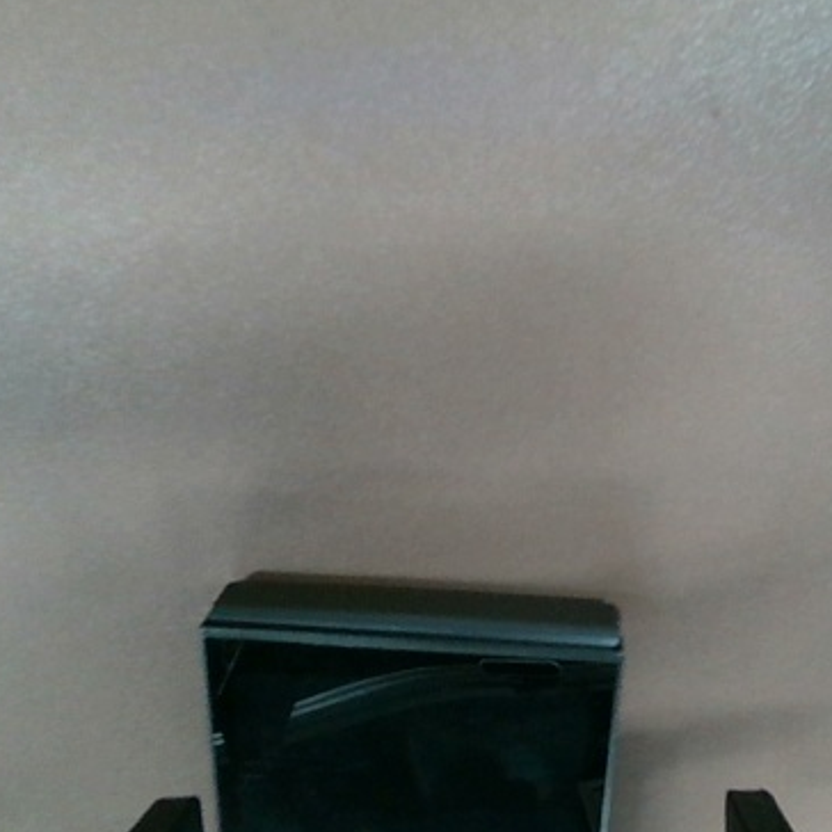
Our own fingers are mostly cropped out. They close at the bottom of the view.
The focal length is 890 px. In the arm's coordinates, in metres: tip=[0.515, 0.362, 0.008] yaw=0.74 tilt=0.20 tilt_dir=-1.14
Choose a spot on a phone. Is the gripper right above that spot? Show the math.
Phone: pixel (410, 792)
Spot straight below the gripper: (465, 810)
Error right in the image: about -0.009 m
Error up in the image: about 0.008 m
Image right, in the arm's axes = (cos(yaw), sin(yaw)) = (cos(0.74), sin(0.74)) = (0.738, 0.674)
Image up, in the arm's axes = (-sin(yaw), cos(yaw)) = (-0.674, 0.738)
Move = error right * image right + error up * image up = -0.009 * (0.738, 0.674) + 0.008 * (-0.674, 0.738) = (-0.012, 0.000) m
Target = tip + move = (0.515, 0.362) + (-0.012, 0.000) = (0.503, 0.362) m
Distance to move = sqrt((-0.012)^2 + 0.000^2) = 0.012 m
Lined up (within 0.02 m)? 0.012 < 0.02, so yes
